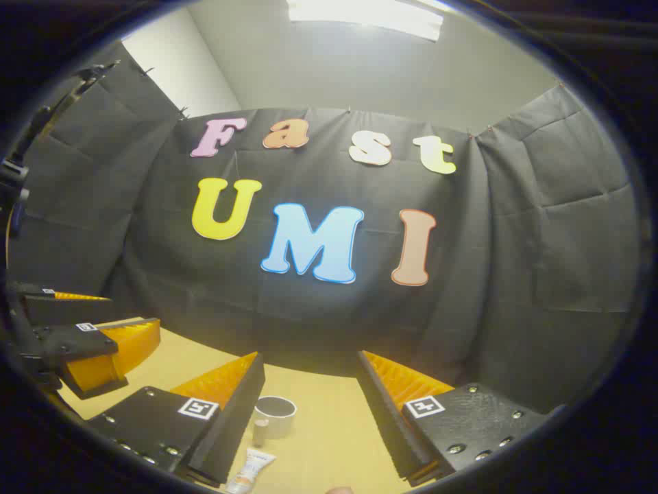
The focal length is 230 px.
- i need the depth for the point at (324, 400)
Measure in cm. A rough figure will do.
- About 44 centimeters.
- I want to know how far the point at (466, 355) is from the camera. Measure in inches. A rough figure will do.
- About 26 inches.
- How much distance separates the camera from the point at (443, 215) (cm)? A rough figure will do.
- About 80 centimeters.
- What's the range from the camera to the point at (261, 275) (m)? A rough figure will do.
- About 0.77 meters.
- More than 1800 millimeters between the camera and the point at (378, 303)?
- No.
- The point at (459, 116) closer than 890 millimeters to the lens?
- No.
